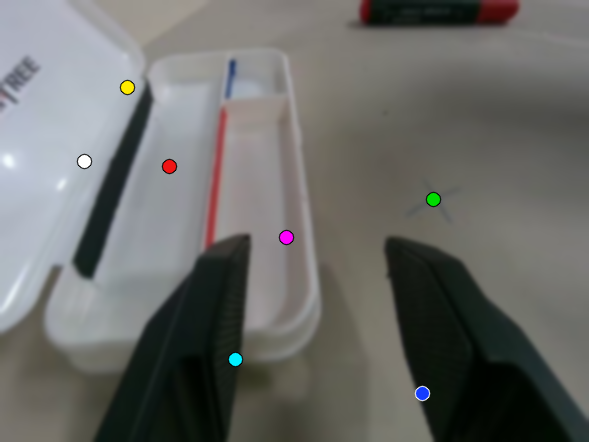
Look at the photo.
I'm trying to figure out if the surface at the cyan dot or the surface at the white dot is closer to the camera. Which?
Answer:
the surface at the cyan dot
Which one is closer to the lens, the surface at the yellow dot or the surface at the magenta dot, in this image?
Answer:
the surface at the magenta dot
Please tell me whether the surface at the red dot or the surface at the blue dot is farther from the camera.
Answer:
the surface at the red dot
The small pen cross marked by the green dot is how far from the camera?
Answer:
163 millimeters
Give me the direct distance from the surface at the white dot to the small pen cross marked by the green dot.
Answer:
149 millimeters
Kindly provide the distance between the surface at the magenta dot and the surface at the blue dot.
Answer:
84 millimeters
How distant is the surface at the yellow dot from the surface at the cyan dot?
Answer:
165 millimeters
